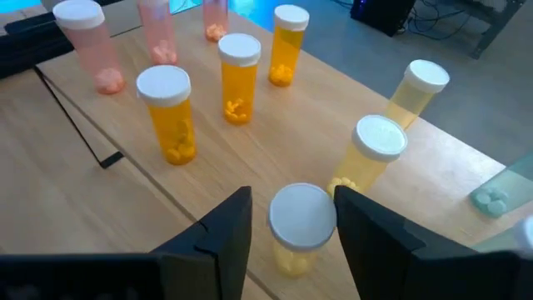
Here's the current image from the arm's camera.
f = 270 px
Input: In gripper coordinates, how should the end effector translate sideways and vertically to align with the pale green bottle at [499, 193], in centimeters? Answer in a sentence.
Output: The alignment correction needed for the pale green bottle at [499, 193] in the gripper's own frame is 14.3 cm right and 3.5 cm down.
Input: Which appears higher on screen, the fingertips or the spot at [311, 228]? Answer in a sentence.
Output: In the image, the fingertips appear higher than the spot at [311, 228].
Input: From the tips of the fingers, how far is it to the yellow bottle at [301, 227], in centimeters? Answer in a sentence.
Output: The Euclidean distance from the gripper fingertips to the yellow bottle at [301, 227] is 1.3 cm.
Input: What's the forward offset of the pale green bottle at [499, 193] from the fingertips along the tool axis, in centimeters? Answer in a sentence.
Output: The axial distance from the jaws to the pale green bottle at [499, 193] is 6.3 cm.
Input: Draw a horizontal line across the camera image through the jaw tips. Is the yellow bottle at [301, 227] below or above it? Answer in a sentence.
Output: The yellow bottle at [301, 227] appears below the jaw tips in the camera image.
